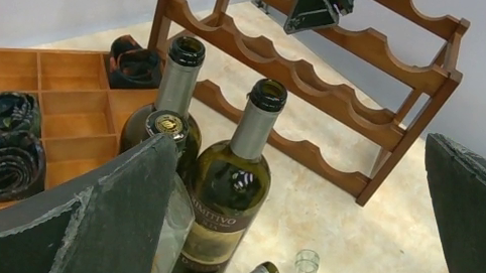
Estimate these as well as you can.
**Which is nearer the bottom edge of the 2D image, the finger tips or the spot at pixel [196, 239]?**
The spot at pixel [196, 239].

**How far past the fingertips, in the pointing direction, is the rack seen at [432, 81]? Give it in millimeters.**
Approx. 276 millimeters.

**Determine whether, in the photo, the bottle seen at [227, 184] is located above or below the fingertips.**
Below.

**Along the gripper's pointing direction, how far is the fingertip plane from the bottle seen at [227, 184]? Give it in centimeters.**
Approx. 9.6 centimeters.

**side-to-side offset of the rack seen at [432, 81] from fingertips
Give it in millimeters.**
Right: 165 millimeters.

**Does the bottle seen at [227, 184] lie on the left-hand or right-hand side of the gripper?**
Left.

